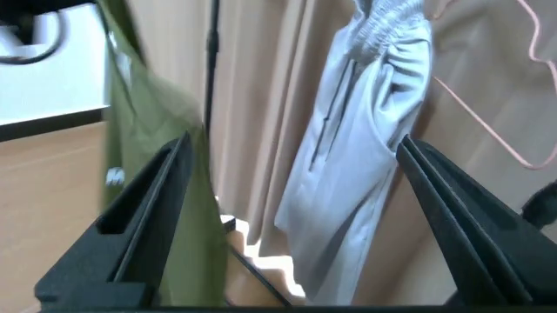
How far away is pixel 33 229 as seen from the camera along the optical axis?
1071 mm

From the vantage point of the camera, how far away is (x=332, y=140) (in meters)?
0.516

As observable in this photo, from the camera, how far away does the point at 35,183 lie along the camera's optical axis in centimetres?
125.5

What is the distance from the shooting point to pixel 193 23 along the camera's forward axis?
1.057 m

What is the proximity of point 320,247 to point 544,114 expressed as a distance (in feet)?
1.510

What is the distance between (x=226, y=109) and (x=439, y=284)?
83.5 cm

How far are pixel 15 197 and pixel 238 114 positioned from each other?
1028 mm

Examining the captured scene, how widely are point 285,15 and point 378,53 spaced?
1.737ft

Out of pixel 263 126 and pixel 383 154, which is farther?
pixel 263 126

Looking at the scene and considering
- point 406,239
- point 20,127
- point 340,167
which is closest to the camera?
point 340,167

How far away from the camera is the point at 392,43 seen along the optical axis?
0.321 metres

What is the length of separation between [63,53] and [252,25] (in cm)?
127.9

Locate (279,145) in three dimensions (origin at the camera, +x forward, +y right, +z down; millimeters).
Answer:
(886, 1, -40)

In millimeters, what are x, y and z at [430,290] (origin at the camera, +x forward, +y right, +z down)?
(743, 396, 348)

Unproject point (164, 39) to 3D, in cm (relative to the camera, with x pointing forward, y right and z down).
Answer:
(121.0, -49.7, -51.3)

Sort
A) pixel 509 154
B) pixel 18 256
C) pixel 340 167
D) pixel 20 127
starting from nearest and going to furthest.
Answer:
pixel 340 167
pixel 509 154
pixel 18 256
pixel 20 127

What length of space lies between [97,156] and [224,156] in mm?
852

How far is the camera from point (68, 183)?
129.5 cm

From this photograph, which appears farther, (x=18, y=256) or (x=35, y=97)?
(x=35, y=97)

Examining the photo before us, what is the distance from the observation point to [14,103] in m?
1.423

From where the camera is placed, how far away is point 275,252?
3.812ft

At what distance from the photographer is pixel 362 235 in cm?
41.0

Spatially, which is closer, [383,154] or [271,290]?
[383,154]
